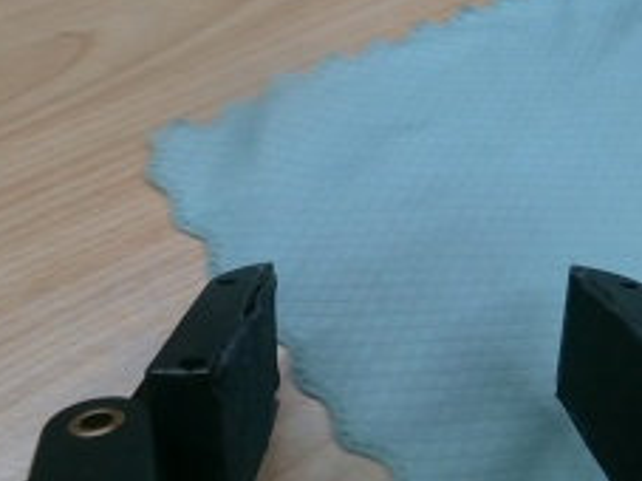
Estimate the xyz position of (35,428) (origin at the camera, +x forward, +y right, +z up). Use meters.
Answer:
(0.105, -0.048, -0.032)

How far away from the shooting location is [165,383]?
68mm

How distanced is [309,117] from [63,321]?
7.0cm

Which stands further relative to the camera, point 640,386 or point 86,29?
point 86,29

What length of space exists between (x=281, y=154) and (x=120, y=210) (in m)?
0.037

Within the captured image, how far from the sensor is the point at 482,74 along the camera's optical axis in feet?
0.512

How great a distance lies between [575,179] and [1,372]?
12.3cm

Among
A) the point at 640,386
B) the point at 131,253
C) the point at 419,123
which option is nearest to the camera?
the point at 640,386

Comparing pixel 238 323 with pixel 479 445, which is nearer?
pixel 238 323

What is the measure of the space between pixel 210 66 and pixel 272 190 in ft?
0.138

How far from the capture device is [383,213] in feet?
0.430

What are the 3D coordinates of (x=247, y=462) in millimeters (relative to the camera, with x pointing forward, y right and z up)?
(77, -9, -28)

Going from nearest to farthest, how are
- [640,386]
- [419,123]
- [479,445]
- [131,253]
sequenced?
[640,386], [479,445], [131,253], [419,123]

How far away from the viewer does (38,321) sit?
117 mm

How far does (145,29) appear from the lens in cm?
16.3

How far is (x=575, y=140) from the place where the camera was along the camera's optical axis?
0.472 ft

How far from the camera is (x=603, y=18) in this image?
170 millimetres

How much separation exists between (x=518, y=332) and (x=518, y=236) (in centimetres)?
2.3

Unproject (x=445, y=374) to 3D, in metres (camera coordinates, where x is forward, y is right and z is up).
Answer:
(0.111, 0.023, -0.025)

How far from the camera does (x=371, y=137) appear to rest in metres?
0.144

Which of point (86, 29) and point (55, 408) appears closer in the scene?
point (55, 408)

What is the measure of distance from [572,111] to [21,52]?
0.446 feet

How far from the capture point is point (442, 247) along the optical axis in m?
0.127
